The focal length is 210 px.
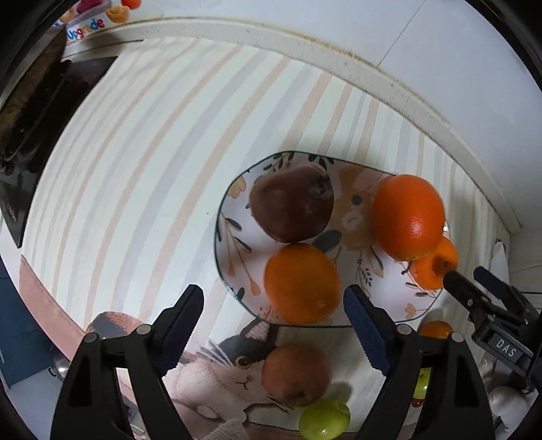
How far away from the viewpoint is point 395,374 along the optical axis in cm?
4.6

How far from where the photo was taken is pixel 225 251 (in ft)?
0.55

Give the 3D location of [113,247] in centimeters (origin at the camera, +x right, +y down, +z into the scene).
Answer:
(-17.4, 2.0, 17.8)

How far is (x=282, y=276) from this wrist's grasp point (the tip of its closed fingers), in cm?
0.9

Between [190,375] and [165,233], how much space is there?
15.5 centimetres

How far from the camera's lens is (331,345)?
0.627ft

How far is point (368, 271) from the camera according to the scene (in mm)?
197

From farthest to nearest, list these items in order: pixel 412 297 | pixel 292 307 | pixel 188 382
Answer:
pixel 412 297, pixel 188 382, pixel 292 307

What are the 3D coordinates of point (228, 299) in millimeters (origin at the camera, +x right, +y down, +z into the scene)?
(-42, 66, 187)

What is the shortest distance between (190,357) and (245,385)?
0.216 feet

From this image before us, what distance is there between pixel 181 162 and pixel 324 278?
178mm

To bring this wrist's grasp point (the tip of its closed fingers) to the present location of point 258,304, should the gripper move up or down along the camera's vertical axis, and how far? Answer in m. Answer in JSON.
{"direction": "down", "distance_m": 0.028}

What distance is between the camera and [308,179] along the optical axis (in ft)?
0.44

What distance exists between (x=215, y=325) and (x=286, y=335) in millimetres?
71

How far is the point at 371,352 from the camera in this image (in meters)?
0.07

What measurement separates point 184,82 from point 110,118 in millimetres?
116

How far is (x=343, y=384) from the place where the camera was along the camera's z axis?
0.611ft

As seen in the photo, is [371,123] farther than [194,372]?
Yes

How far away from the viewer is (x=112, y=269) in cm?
17.5

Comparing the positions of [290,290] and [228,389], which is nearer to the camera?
[290,290]

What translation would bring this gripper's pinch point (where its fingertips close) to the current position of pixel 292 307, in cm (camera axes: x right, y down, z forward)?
(1.3, 1.8, 0.1)

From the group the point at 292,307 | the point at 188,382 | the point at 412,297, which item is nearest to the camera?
the point at 292,307

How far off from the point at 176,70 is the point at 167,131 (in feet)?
0.38

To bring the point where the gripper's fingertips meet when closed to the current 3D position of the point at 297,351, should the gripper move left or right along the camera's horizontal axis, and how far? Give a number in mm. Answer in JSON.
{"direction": "right", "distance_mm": 22}

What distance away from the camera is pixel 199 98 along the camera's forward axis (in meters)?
0.21

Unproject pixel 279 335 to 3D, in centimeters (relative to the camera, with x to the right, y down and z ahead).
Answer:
(0.7, 10.5, 18.7)

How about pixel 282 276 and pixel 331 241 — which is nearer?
pixel 282 276
